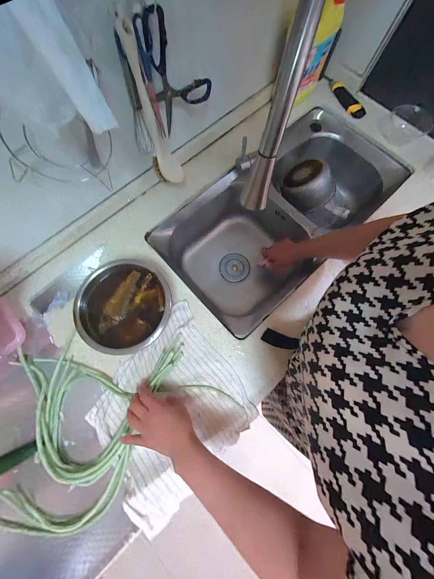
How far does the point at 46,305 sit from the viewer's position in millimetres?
476

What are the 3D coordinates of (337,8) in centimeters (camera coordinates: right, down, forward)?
(26.8, -62.6, 45.4)

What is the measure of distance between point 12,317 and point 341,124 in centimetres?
106.3

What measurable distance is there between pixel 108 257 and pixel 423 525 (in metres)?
0.594

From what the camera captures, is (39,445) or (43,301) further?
(43,301)

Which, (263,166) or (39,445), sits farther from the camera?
(39,445)

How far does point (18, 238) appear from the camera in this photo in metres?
0.427

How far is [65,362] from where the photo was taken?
0.442 metres

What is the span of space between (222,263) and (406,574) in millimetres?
677

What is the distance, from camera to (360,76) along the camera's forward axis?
61.8cm

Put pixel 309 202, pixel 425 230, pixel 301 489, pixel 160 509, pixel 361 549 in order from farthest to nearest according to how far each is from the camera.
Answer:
pixel 301 489
pixel 309 202
pixel 160 509
pixel 425 230
pixel 361 549

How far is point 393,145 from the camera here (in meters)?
0.610

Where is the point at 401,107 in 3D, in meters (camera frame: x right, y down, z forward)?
(0.516, -0.510, 0.578)

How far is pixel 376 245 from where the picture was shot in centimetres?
25.5

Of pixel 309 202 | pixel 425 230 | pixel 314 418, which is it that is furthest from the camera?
pixel 309 202

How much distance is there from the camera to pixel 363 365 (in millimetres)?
177

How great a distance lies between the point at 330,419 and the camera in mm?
179

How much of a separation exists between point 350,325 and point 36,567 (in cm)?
112.9

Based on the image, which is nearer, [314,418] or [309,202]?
[314,418]

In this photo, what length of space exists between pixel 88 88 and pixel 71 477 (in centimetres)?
61.2

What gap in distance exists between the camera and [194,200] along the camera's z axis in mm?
581

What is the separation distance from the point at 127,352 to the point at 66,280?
263 millimetres

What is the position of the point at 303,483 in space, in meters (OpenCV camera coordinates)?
(0.338, 0.761, 0.809)
